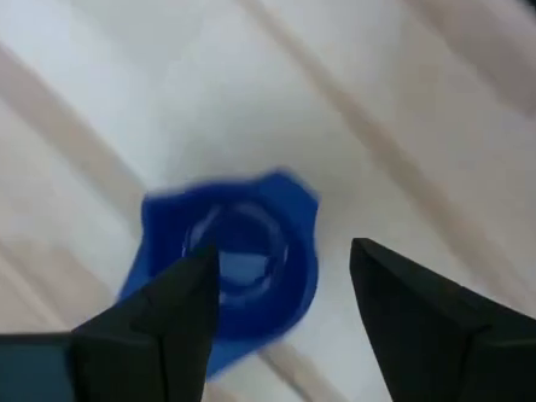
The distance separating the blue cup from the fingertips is 0.9 in.
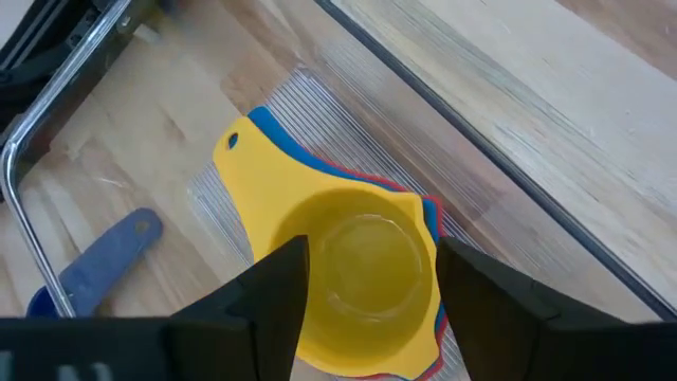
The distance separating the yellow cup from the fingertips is 2.6 in.
